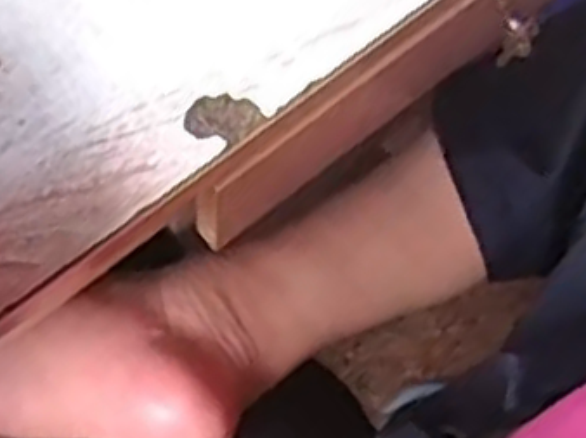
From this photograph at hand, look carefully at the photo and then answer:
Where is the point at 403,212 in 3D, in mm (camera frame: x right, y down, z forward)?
(59, -4, 612)

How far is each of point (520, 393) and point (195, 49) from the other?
22.0cm

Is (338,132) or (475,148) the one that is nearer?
(338,132)

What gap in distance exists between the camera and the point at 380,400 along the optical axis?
3.892 ft

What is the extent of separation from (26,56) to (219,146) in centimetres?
7.7

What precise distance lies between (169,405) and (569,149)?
24.0cm

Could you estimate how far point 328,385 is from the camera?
0.643 meters

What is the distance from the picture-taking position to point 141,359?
53.9 cm

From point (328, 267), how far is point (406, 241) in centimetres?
5.5

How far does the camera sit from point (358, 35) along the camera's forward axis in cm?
40.6

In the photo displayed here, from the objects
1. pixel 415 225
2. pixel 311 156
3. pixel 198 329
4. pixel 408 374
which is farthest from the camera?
pixel 408 374

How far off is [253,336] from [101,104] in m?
0.194

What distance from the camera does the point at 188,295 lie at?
558 mm

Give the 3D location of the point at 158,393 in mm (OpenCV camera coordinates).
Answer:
(-65, 85, 536)

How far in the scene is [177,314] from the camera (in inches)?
21.72

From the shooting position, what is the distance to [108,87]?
39.6 cm

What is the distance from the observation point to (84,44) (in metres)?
0.399

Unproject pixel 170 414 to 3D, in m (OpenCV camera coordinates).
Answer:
(-0.059, 0.095, 0.535)

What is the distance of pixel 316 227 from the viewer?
61.1 centimetres

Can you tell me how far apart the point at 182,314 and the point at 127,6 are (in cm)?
19.3

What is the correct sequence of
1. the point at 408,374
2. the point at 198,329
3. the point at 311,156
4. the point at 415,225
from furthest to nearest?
the point at 408,374, the point at 415,225, the point at 198,329, the point at 311,156

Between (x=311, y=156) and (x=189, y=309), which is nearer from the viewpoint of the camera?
(x=311, y=156)

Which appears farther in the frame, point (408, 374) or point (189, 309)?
point (408, 374)
